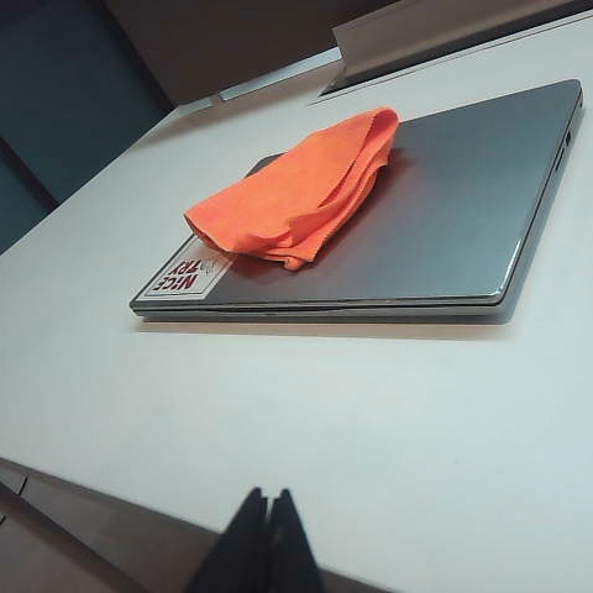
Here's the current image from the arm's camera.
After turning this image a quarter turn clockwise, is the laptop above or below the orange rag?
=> Below.
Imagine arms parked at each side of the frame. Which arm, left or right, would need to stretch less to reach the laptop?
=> Right.
